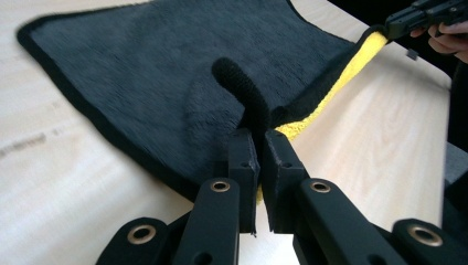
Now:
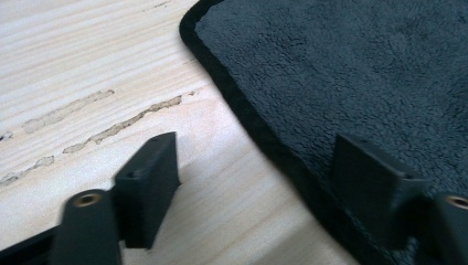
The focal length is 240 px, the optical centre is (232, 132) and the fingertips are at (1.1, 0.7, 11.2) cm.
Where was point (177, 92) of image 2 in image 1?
[40, 132]
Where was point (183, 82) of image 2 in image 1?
[46, 121]
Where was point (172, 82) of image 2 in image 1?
[35, 123]
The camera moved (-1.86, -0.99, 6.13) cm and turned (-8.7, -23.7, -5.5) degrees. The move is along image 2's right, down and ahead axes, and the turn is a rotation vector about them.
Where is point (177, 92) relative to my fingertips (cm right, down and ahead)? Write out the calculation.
In image 1: (40, 132)
Lens distortion: small
Corrected for the turn = (40, 132) rotated by (8.7, 23.7, 5.5) degrees = (169, 87)
Shift in x = 169 - 177 = -8 px, too small to triangulate
Estimated depth: about 12.9 cm
Right of the camera = (x - centre x) * depth / focal length = (177 - 232) * 12.9 / 240 = -3.0 cm
Down from the camera = (y - centre y) * depth / focal length = (92 - 132) * 12.9 / 240 = -2.1 cm
Offset = (right, down, depth) - fingertips = (-3.0, -2.1, 12.9) - (1.1, 0.7, 11.2) = (-4.1, -2.8, 1.7) cm
Would the fingertips close on that exact spot? no
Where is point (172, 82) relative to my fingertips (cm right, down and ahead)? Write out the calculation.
In image 1: (35, 123)
Lens distortion: small
Corrected for the turn = (35, 123) rotated by (8.7, 23.7, 5.5) degrees = (165, 80)
Shift in x = 165 - 172 = -7 px, too small to triangulate
Estimated depth: about 13.2 cm
Right of the camera = (x - centre x) * depth / focal length = (172 - 232) * 13.2 / 240 = -3.3 cm
Down from the camera = (y - centre y) * depth / focal length = (82 - 132) * 13.2 / 240 = -2.8 cm
Offset = (right, down, depth) - fingertips = (-3.3, -2.8, 13.2) - (1.1, 0.7, 11.2) = (-4.4, -3.5, 2.0) cm
Would the fingertips close on that exact spot? no
